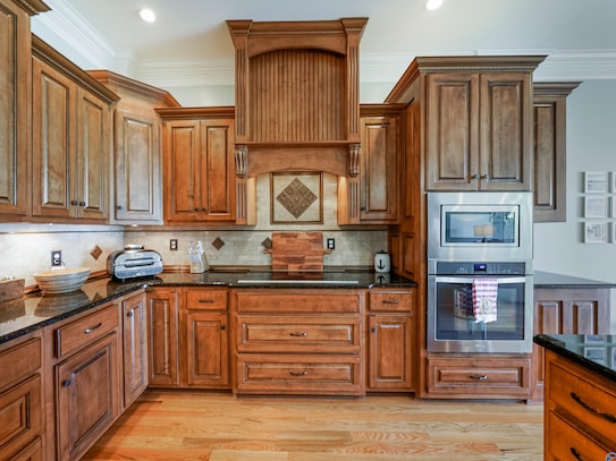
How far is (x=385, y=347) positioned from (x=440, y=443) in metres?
0.66

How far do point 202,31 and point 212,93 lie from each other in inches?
23.9

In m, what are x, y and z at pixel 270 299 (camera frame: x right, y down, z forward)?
(-0.30, 0.54, 2.39)

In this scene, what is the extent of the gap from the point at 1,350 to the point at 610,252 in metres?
4.70

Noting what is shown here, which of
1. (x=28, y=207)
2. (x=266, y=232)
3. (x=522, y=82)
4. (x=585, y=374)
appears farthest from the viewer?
(x=266, y=232)

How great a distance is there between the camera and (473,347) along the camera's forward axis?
7.91 ft

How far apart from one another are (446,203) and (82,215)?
2616 millimetres

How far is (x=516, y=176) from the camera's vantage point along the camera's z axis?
2396 millimetres

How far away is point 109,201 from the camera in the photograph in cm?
232

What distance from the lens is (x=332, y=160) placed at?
2.73 m

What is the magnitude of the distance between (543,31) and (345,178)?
2211mm

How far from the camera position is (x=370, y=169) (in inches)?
108

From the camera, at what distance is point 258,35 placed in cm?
252

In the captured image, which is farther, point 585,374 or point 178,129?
point 178,129

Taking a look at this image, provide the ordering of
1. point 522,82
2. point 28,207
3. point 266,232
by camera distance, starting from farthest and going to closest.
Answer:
point 266,232, point 522,82, point 28,207

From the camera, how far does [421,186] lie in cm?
239

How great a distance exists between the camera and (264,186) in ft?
10.1

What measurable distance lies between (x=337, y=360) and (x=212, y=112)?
7.69 feet

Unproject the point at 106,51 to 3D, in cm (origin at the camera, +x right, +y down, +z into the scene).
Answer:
(-190, -168, 275)

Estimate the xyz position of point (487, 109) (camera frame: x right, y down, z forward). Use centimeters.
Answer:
(133, -91, 237)

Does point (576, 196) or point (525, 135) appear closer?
point (525, 135)

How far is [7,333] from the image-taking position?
1.20 m

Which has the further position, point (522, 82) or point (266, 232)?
point (266, 232)
